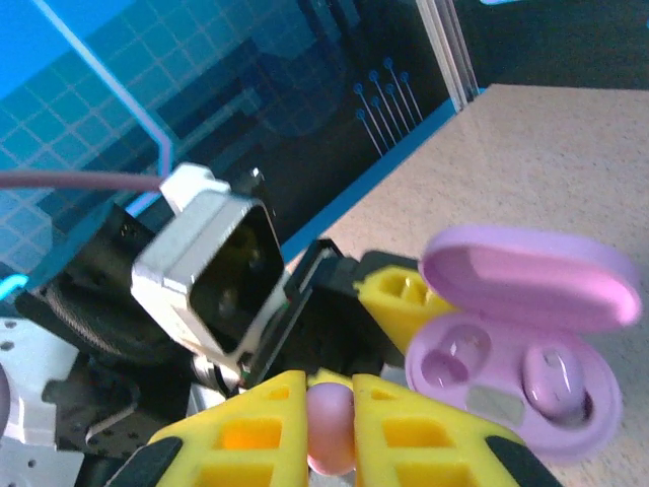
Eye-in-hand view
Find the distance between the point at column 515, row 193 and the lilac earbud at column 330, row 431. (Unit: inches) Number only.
19.9
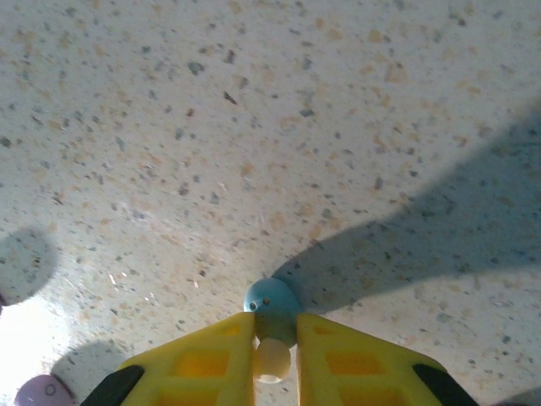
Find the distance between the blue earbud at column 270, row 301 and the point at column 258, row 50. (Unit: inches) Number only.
2.7
